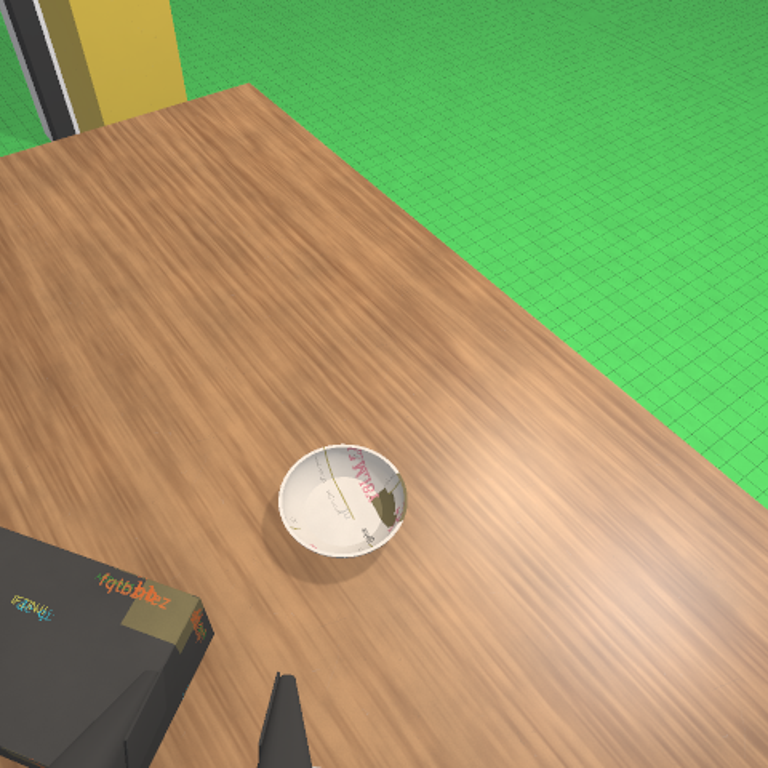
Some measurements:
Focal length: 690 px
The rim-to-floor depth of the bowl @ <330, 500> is 18 millimetres.
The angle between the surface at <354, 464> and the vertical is 44 degrees.
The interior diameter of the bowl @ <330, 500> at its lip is 83 millimetres.
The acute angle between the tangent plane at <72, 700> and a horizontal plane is 0 degrees.
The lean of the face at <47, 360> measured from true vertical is 90 degrees.
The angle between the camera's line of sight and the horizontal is 50 degrees.
